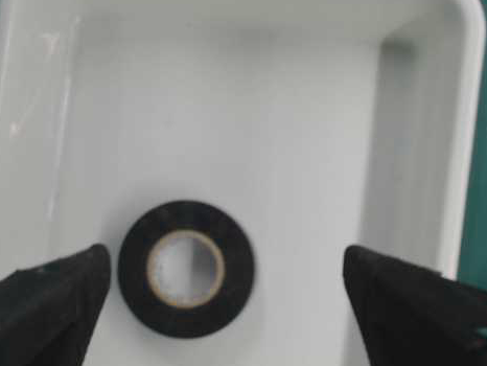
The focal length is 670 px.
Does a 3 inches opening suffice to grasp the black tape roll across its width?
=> Yes
